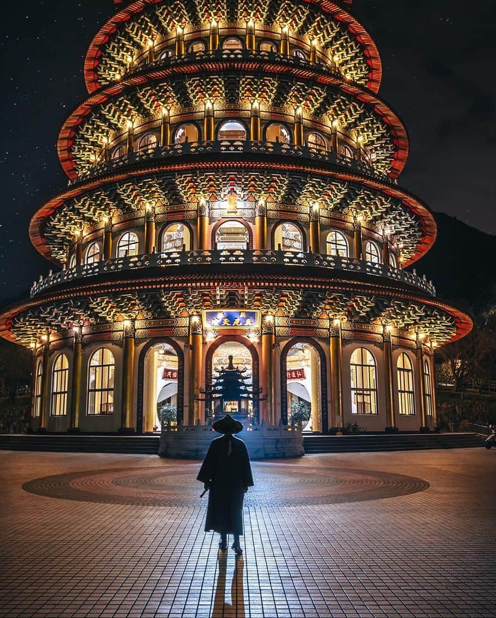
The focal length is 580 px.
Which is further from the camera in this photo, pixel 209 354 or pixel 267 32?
pixel 267 32

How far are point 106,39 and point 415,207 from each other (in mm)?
21781

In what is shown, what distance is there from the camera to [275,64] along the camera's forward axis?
2902 cm

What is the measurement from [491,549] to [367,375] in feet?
70.9

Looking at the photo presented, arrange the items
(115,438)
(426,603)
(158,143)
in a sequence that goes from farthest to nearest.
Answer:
1. (158,143)
2. (115,438)
3. (426,603)

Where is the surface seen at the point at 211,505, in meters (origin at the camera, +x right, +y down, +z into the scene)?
(-0.47, 2.52, 7.62)

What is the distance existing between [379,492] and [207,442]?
8.54 m

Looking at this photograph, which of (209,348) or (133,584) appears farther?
(209,348)

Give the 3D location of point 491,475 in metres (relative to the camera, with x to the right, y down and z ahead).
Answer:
(6.45, 4.39, 15.82)

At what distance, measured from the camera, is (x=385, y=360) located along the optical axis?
2934cm

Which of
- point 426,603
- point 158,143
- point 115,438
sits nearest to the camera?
point 426,603

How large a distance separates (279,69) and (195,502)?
956 inches

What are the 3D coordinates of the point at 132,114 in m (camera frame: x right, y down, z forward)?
(-6.50, -10.96, 32.32)

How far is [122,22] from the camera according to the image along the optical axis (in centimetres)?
3489

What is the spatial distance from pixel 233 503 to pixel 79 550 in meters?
2.07

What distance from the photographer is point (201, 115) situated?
30900mm

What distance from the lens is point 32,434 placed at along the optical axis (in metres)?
28.6

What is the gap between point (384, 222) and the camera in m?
32.9

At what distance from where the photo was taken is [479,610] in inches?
214

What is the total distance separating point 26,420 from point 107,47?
89.7 feet

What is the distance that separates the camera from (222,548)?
7.29 metres

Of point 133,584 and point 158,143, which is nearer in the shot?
point 133,584

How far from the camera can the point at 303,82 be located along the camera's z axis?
2993 centimetres
